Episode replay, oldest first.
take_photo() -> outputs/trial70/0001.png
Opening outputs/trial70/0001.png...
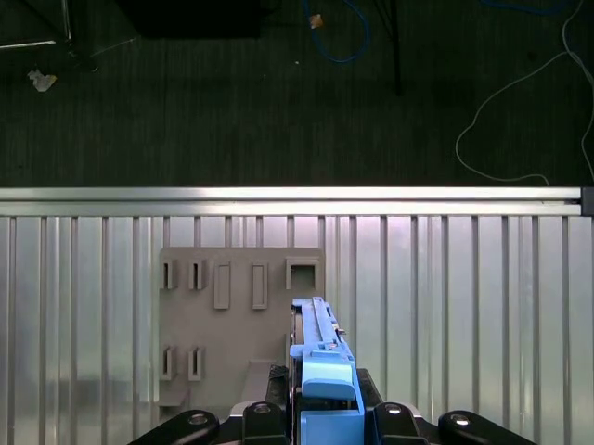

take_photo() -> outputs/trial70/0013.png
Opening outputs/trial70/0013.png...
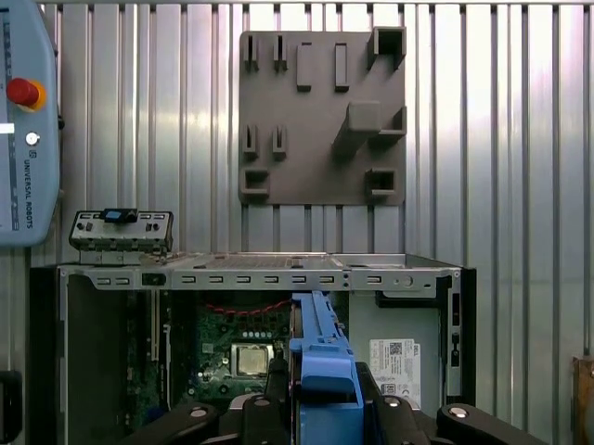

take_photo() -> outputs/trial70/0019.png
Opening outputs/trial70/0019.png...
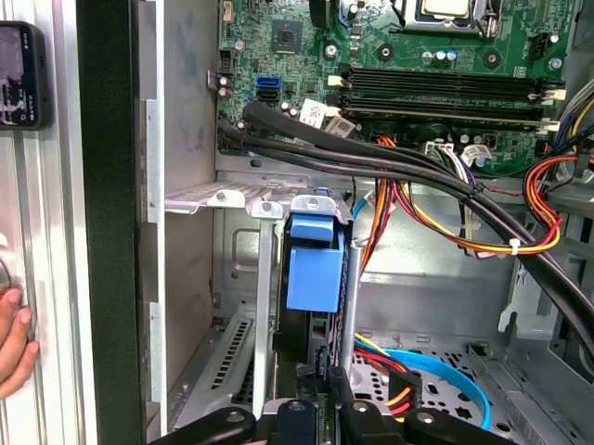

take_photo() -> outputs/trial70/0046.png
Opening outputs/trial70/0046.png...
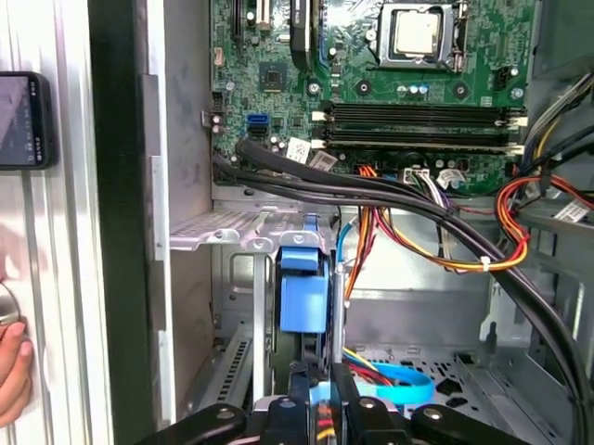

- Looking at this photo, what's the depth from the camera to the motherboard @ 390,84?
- 28.3 cm.
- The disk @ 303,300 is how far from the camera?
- 16.8 cm.
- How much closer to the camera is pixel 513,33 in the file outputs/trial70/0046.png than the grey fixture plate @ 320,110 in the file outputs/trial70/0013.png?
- 17.9 cm.
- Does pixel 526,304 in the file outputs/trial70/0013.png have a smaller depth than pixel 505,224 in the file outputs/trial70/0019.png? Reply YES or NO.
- NO.
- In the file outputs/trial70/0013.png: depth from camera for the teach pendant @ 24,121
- 42.0 cm.
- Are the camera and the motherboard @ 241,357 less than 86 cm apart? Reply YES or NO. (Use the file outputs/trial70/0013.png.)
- YES.
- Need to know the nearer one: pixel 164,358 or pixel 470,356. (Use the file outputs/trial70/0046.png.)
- Pixel 164,358.
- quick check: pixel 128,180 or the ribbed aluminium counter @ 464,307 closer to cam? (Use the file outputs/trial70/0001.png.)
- The ribbed aluminium counter @ 464,307.
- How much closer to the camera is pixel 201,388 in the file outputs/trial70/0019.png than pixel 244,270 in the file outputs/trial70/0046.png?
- 11.5 cm.
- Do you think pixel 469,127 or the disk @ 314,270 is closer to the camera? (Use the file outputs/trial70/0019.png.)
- The disk @ 314,270.
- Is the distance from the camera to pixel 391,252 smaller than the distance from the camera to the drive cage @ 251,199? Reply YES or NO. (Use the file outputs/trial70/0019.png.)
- NO.
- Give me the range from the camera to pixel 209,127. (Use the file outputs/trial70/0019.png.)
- 26.6 cm.
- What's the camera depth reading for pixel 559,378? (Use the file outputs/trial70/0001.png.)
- 47.6 cm.
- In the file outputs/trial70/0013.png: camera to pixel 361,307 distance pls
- 30.7 cm.
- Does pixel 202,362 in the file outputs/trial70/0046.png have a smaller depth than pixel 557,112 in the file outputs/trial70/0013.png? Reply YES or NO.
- YES.
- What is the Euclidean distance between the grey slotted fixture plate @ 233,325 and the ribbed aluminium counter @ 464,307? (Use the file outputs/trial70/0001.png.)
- 29.8 cm.
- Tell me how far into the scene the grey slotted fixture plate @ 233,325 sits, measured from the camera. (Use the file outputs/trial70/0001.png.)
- 45.8 cm.
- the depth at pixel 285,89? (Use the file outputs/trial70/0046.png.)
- 28.7 cm.
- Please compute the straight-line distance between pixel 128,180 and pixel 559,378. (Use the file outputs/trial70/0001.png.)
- 130.5 cm.
